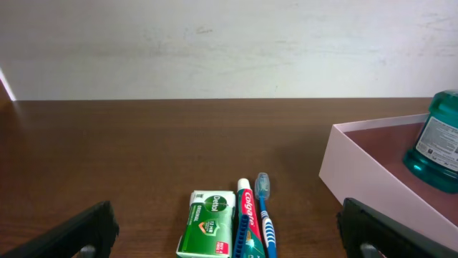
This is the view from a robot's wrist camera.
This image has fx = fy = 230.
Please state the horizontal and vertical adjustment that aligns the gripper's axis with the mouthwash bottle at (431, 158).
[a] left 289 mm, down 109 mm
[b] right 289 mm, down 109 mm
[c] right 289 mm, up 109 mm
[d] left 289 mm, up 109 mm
[b] right 289 mm, down 109 mm
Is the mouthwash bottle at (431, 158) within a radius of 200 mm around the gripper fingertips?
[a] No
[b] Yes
[a] No
